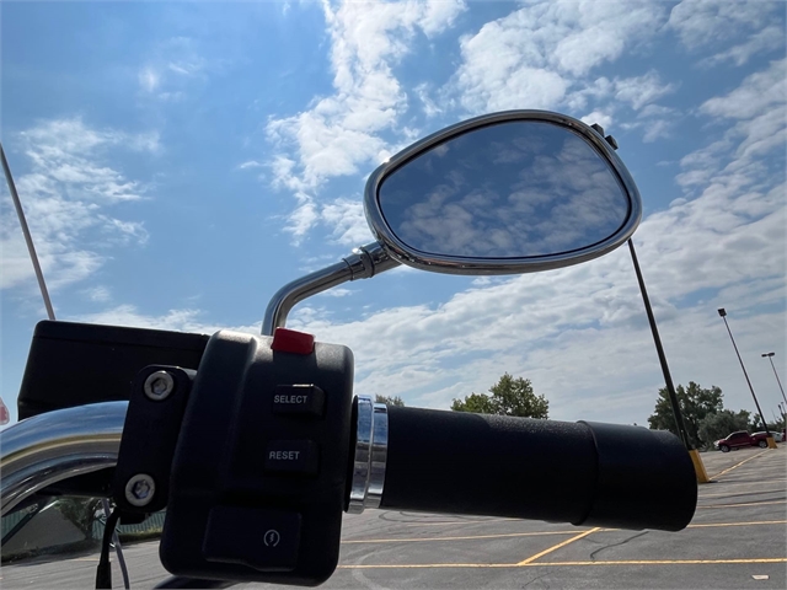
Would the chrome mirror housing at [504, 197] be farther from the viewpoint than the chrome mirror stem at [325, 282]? Yes
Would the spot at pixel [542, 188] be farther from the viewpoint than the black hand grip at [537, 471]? Yes
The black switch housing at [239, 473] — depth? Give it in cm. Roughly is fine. I'd estimate 31 centimeters.
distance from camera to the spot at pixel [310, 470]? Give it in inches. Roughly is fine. Approximately 12 inches.
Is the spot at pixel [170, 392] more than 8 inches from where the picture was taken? Yes
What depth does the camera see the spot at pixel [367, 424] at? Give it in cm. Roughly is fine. 34 centimeters, roughly.
